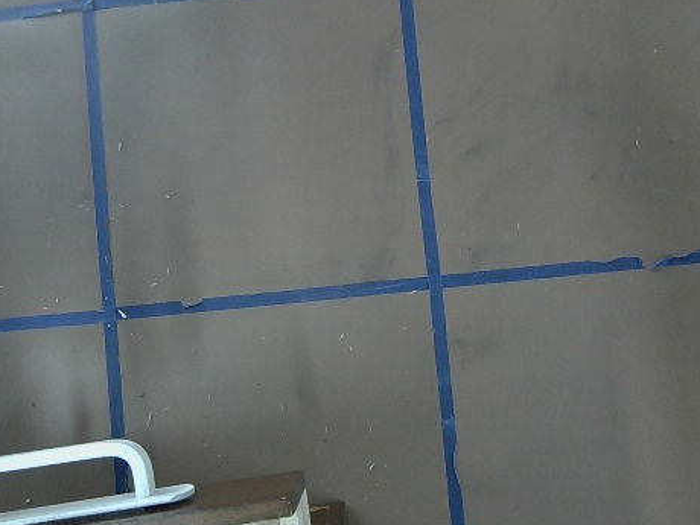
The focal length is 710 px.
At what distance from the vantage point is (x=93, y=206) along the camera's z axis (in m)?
0.533

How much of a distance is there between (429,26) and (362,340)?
9.54 inches

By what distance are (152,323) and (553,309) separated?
298 millimetres

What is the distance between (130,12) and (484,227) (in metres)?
0.315

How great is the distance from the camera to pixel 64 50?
544mm

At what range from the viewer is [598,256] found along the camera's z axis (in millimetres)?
529

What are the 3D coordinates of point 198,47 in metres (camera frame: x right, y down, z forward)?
(-0.115, -0.163, 0.544)

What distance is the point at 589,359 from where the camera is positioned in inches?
20.52

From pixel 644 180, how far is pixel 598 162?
36 mm

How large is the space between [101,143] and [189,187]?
7.5cm

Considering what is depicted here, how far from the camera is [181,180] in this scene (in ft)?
1.755

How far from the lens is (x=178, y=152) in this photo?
537 millimetres

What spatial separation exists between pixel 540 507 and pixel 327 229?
25.8 centimetres

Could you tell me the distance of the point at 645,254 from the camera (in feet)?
1.734

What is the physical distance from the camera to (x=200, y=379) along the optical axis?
521 mm

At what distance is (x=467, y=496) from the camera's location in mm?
512

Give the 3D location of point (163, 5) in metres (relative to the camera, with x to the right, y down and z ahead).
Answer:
(-0.142, -0.196, 0.547)

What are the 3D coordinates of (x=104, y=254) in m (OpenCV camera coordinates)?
(-0.185, -0.006, 0.530)
